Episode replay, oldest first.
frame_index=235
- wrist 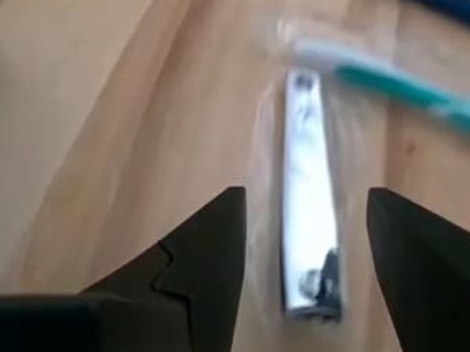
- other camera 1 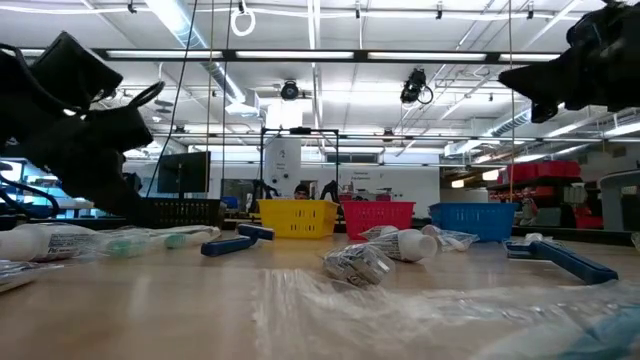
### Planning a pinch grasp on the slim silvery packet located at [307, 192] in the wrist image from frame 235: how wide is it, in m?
0.016 m

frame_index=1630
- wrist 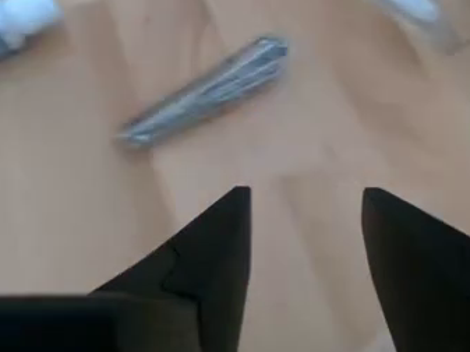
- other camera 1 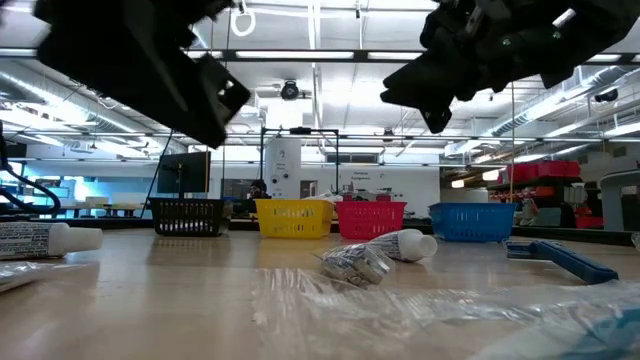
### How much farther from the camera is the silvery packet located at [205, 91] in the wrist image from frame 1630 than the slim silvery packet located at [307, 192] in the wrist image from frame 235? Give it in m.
0.064 m

